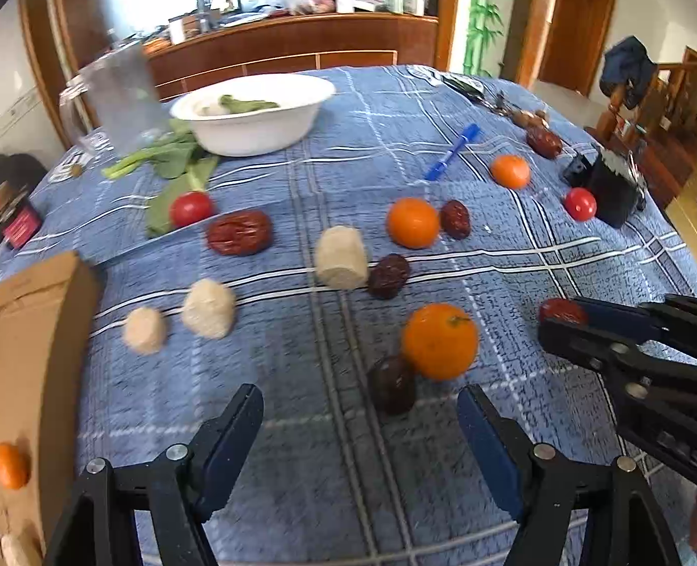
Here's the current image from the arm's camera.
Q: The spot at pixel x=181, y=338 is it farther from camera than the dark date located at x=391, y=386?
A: Yes.
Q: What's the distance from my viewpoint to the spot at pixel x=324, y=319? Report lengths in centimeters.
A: It's roughly 16.3 centimeters from the lens.
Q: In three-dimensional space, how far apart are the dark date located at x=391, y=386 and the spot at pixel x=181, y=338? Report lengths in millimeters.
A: My estimate is 118 millimeters.
